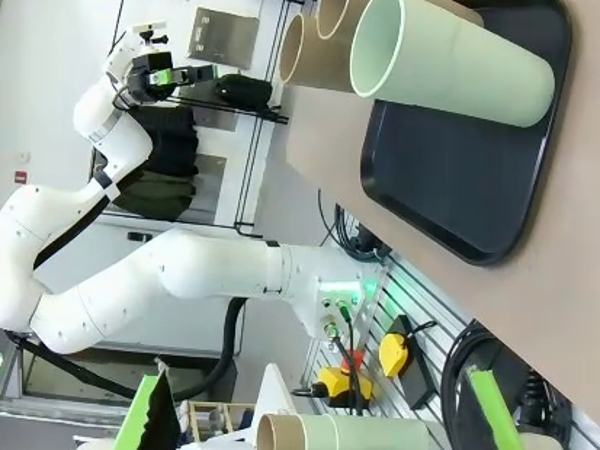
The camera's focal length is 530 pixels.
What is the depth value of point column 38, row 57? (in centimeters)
390.8 centimeters
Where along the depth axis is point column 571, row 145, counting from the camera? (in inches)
15.1 inches
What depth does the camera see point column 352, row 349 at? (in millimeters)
928 millimeters
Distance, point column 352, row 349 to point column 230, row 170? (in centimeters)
352.7 centimeters
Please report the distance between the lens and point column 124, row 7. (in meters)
3.960 meters
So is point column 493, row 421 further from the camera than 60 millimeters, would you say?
Yes
